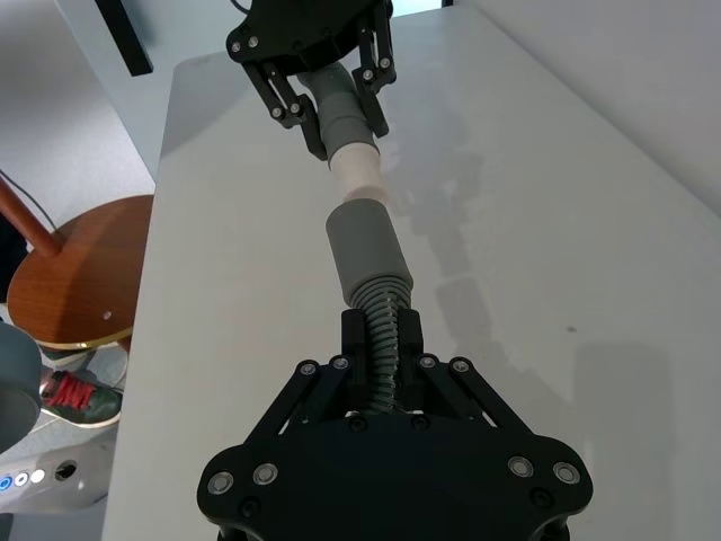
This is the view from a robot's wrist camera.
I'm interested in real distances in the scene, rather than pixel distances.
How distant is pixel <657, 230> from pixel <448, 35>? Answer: 44.8 cm
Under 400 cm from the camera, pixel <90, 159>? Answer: yes
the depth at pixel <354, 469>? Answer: 10.8 cm
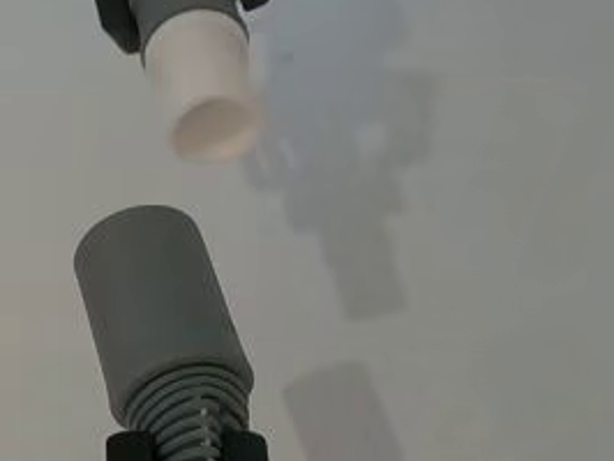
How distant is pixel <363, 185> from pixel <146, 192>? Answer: 10.1 cm
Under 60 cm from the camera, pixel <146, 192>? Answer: yes
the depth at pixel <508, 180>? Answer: 43.6 cm
